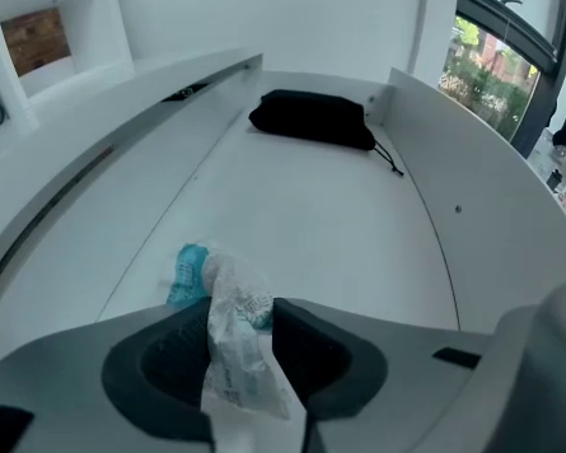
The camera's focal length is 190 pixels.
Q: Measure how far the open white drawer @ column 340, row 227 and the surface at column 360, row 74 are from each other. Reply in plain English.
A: About 49.5 cm, straight-line.
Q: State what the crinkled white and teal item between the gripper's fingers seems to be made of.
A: It seems to be made of thin, flexible plastic.
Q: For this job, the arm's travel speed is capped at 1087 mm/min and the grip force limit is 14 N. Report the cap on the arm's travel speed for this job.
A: The arm's travel speed is capped at 1087 mm/min.
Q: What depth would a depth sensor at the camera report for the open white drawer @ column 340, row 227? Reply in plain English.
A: Somewhere near 18.6 cm.
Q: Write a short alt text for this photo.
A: A gripper holds a crinkled white and teal packet over a white drawer with a black pouch at the far end.
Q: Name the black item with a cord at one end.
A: A drawstring pouch
